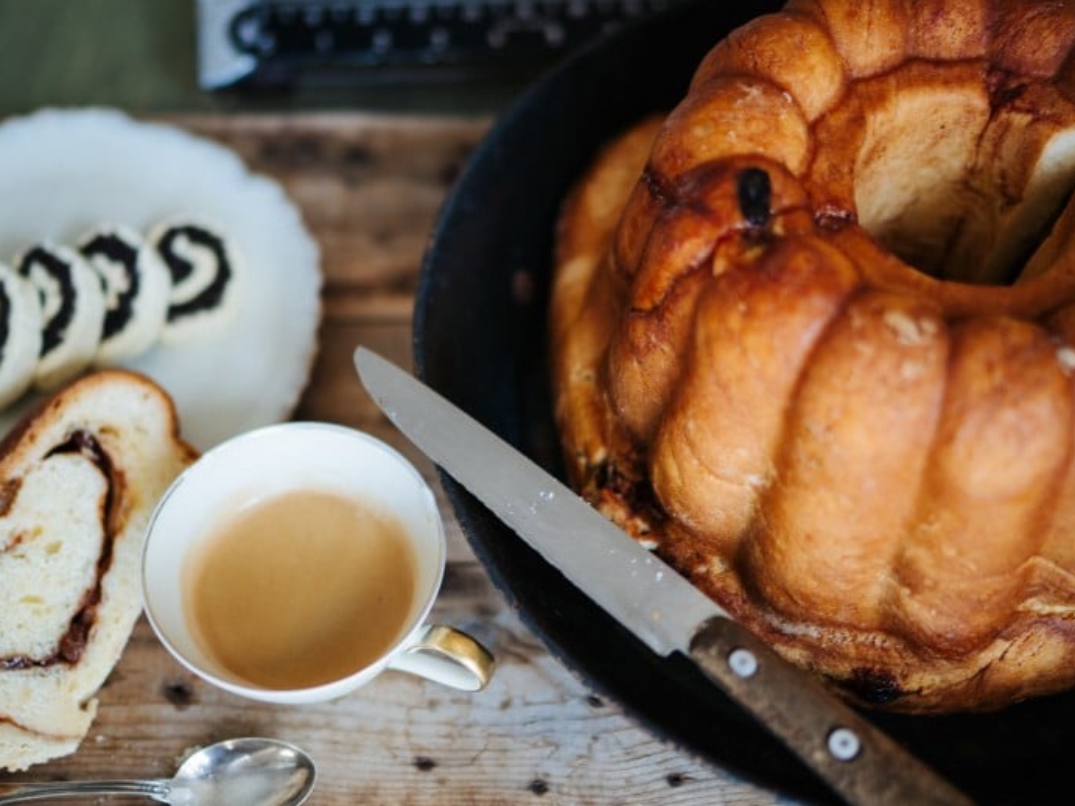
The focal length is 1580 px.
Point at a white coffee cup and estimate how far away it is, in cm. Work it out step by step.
Pixel: (269, 481)
Edge pixels: (161, 500), (490, 655)
Apparent size = √((490 − 161)² + (655 − 500)²) = 364 px
Physical size ≈ 10.3 cm
Distance from the camera = focal length × physical size / apparent size = 1580 × 10.3 / 364 = 44.7 cm
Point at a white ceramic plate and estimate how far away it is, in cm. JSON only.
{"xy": [3, 221], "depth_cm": 55.9}
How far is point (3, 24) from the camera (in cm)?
66.6
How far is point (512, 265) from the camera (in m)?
0.499
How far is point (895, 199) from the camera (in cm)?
44.9
